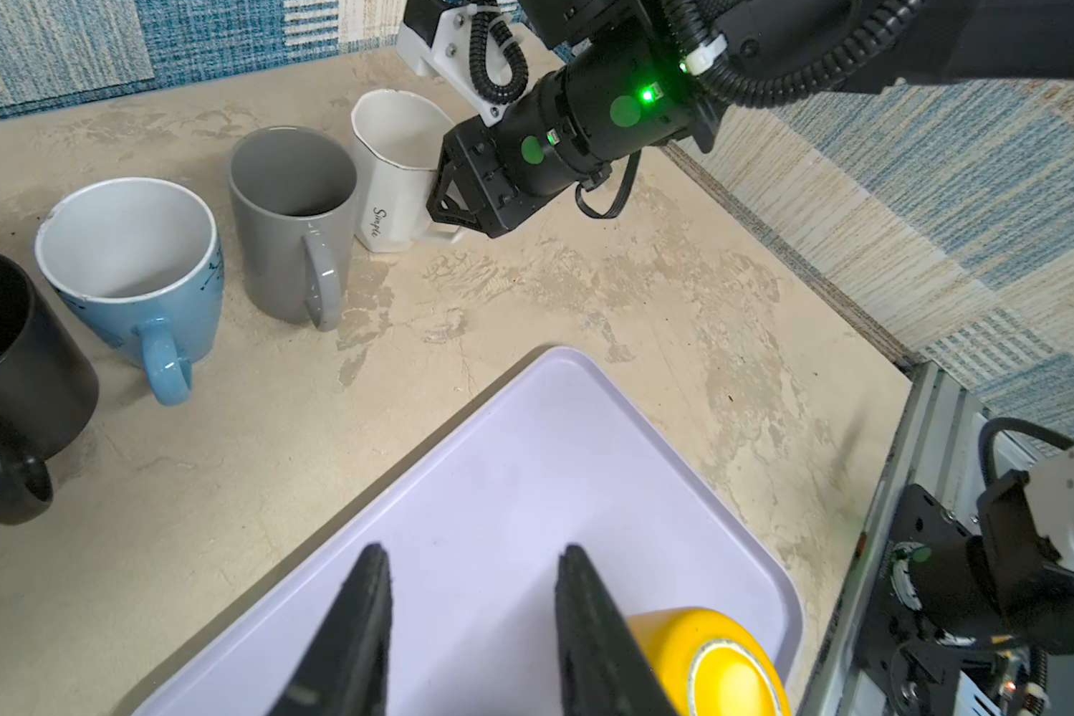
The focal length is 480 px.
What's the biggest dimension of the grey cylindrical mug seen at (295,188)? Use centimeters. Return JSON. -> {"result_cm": 12.9}
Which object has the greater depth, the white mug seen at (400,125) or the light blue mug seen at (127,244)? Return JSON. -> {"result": "white mug"}
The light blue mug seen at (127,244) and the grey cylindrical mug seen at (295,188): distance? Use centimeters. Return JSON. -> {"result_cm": 10.8}
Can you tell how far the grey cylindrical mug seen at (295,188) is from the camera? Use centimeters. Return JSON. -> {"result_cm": 35.4}
